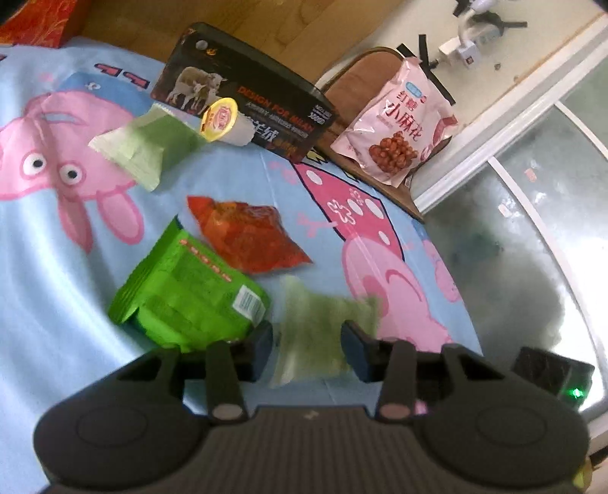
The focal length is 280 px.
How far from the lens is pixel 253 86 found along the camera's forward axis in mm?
246

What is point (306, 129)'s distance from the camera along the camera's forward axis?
0.30 m

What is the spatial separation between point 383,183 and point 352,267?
0.34 m

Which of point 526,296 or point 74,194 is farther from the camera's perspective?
point 526,296

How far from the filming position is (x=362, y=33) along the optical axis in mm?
355

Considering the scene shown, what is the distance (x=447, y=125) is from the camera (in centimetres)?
50.5

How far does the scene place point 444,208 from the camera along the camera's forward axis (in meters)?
0.67

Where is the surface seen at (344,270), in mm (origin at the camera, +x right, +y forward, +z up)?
(32, 269, -9)

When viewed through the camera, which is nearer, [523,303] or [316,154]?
[316,154]

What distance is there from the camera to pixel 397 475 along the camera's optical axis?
0.04m

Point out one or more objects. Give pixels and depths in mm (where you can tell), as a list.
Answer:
- brown cushion (353,84): 447 mm
- bright green packet (186,296)
- pale green snack packet (319,323)
- blue cartoon sheet (228,179): 230 mm
- tipped jelly cup (224,122): 230 mm
- black box (247,99): 256 mm

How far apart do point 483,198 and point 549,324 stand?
33.9cm

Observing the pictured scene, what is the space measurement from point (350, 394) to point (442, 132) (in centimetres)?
55.9

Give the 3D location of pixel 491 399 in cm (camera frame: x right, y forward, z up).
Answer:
(4.7, 5.6, -3.6)

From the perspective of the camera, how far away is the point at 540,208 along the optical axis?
47.6 centimetres

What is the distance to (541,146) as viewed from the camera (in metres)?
0.47

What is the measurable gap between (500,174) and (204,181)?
661 mm
